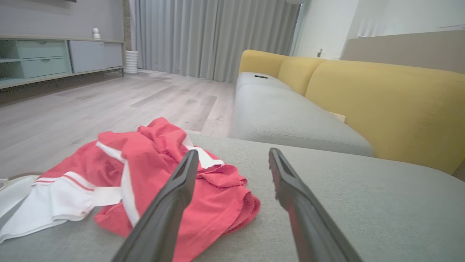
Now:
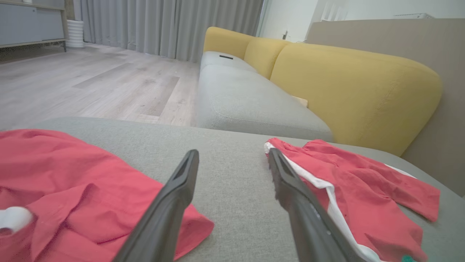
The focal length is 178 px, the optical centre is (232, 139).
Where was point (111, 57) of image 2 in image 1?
[159, 80]
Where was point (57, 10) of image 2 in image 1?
[119, 43]
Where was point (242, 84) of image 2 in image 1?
[278, 101]
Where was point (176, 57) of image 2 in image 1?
[213, 79]
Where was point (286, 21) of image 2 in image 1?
[321, 39]
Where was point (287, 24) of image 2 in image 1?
[321, 42]
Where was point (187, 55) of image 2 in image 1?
[224, 76]
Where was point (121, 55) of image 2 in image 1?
[167, 79]
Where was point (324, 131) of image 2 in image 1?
[364, 147]
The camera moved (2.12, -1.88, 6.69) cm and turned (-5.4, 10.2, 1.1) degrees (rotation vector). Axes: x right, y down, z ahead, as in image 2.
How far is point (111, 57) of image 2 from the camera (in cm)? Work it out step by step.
In image 1: (159, 80)
Lens distortion: small
With the camera's turn undone = (159, 80) rotated by (5.4, -10.2, -1.1) degrees = (113, 56)
Parallax in x = 113 − 111 = 2 px, too small to triangulate
Depth by eye ≈ 243.4 cm
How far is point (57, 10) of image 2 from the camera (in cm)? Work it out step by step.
In image 1: (119, 43)
Lens distortion: too large to triangulate
Depth by eye ≈ 190.0 cm
